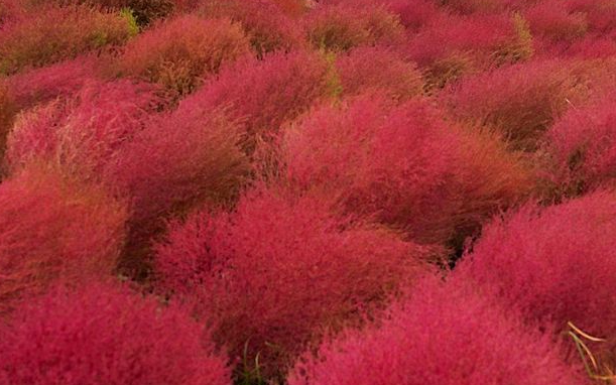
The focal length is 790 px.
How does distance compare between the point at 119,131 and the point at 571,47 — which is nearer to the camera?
the point at 119,131

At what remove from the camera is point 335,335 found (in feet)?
8.38

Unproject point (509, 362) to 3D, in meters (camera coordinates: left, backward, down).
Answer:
(-0.51, -2.00, 0.43)

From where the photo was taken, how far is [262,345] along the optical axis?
265cm

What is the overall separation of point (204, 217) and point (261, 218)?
9.4 inches

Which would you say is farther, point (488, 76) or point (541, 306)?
point (488, 76)

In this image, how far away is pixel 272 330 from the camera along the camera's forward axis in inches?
104

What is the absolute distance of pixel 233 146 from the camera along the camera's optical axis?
351cm

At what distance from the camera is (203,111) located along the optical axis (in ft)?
12.2

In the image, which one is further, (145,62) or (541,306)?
(145,62)

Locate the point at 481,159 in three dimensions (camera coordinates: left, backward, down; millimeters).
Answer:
(-819, -3689, -155)

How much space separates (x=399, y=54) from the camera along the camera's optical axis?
5755 millimetres

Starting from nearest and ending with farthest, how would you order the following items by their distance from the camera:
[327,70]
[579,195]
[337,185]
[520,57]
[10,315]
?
[10,315] → [337,185] → [579,195] → [327,70] → [520,57]

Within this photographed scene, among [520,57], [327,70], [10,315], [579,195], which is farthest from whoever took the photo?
[520,57]

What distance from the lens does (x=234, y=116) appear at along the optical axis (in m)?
3.88

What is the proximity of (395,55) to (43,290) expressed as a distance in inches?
136

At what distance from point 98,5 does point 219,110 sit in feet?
7.88

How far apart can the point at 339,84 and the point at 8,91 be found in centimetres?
180

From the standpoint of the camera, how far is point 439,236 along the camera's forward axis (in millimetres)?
3355

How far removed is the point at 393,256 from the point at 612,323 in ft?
2.56

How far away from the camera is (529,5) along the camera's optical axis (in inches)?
356

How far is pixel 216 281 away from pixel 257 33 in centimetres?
301

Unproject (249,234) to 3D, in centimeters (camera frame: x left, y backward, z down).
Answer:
(21, -280, 15)
